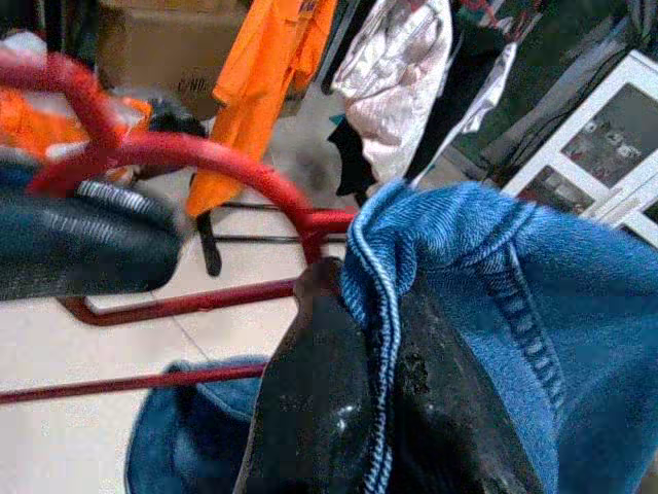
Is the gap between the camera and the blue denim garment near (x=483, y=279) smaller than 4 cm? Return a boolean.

false

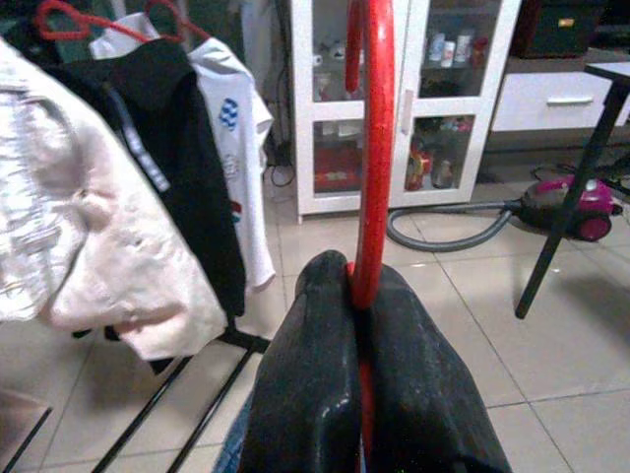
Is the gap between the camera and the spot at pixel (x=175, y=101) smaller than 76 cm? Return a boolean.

true

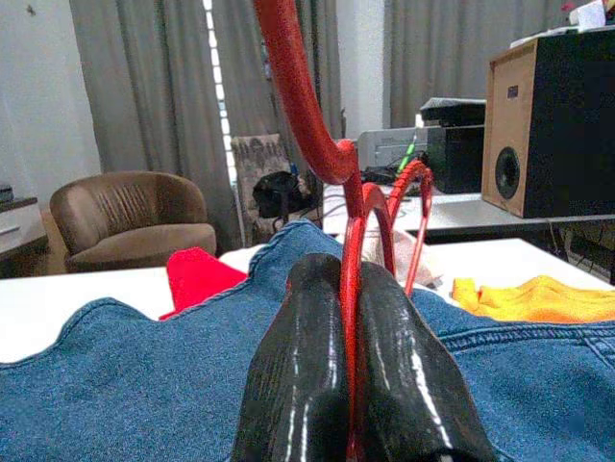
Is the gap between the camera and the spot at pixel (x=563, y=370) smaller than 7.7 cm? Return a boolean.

false

